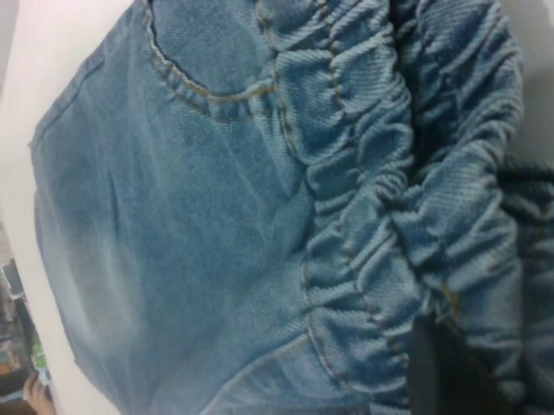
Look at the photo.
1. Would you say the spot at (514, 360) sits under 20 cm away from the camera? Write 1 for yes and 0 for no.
1
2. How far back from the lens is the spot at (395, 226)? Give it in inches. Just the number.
5.8
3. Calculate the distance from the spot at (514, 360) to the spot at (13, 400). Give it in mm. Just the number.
2797
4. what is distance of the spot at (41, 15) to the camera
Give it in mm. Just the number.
394
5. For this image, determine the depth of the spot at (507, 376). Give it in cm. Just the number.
12.0
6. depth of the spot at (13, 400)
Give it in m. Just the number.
2.469
